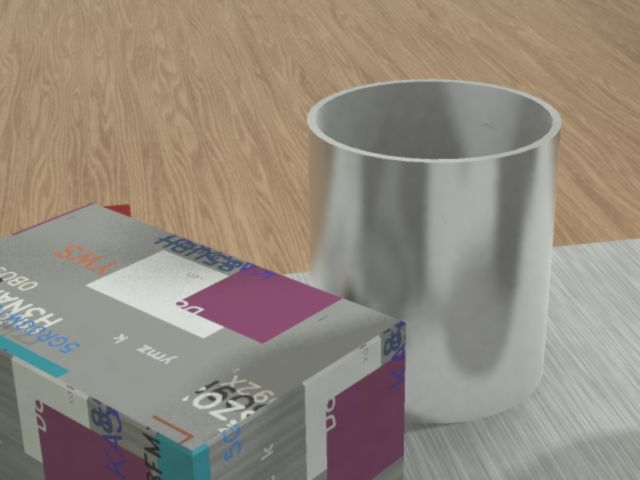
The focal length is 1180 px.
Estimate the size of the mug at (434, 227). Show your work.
Actual size ≈ 13.5 cm
Edge pixels: (434, 79), (434, 423)
Size in the image = 423 - 79 = 344 px
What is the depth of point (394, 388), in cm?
29.8
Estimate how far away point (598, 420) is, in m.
0.429
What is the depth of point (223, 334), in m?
0.289
